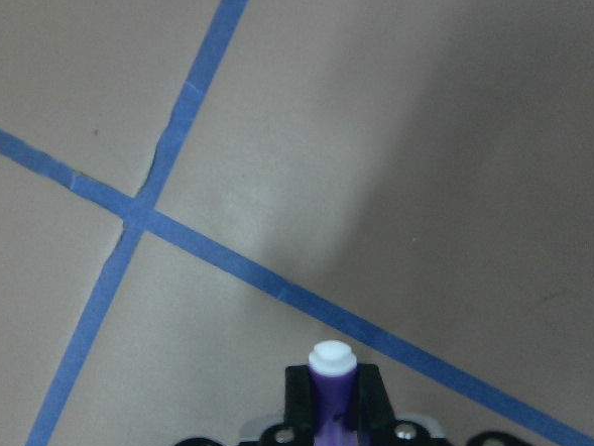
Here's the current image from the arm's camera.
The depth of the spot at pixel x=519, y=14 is 7.9 inches.
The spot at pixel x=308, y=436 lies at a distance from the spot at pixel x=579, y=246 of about 6.5 inches.
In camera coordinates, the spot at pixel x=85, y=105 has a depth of 8.7 inches.
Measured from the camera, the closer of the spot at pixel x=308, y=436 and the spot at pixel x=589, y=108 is the spot at pixel x=308, y=436.
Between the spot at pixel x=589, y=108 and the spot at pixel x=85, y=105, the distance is 9.0 inches.
